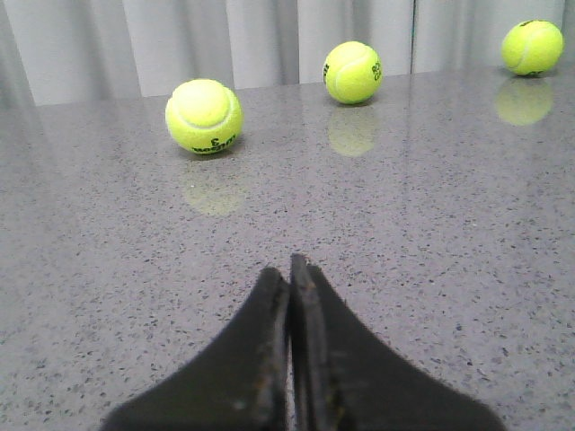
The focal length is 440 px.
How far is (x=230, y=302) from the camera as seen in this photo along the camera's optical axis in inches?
9.08

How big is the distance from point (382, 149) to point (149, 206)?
20.6 centimetres

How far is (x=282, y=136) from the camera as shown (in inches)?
17.93

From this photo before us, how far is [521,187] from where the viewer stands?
0.309 meters

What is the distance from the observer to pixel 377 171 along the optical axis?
35.8 cm

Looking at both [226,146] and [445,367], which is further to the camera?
[226,146]

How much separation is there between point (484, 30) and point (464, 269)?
20.04 inches

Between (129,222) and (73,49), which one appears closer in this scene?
(129,222)

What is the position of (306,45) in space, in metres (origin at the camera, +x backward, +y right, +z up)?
(-0.623, 0.026, 0.212)

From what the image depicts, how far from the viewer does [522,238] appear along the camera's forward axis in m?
0.256

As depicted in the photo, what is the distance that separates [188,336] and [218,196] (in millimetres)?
150

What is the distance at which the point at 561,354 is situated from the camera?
0.599 feet

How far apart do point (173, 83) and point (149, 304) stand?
48.1cm

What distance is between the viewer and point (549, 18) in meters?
0.609

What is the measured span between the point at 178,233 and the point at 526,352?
0.696 feet

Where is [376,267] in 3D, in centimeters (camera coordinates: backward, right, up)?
(-24.6, 4.9, -4.0)

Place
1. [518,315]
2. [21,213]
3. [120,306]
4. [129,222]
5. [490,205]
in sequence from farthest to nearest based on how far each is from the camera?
[21,213]
[129,222]
[490,205]
[120,306]
[518,315]

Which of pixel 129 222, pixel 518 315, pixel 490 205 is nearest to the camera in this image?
pixel 518 315

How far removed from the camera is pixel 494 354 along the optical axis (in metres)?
0.186

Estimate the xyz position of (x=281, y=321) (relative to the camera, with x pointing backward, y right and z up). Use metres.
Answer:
(-0.092, -0.001, -0.026)

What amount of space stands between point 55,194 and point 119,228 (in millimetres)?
107

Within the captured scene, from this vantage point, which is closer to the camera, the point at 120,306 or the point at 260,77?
the point at 120,306

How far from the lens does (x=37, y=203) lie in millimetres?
367
